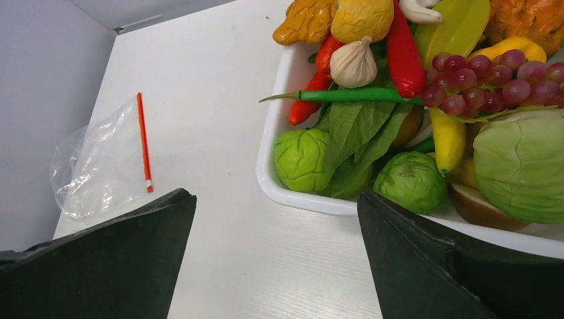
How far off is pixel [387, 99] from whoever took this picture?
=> roughly 291 millimeters
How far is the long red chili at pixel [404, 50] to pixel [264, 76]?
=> roughly 308 millimeters
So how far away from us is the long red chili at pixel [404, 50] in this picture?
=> roughly 274 millimeters
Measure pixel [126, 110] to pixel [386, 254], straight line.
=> roughly 752 millimeters
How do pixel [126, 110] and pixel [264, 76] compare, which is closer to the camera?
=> pixel [264, 76]
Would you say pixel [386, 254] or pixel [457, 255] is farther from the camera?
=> pixel [386, 254]
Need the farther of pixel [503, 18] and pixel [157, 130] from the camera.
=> pixel [157, 130]
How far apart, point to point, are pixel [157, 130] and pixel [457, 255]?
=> roughly 658 millimeters
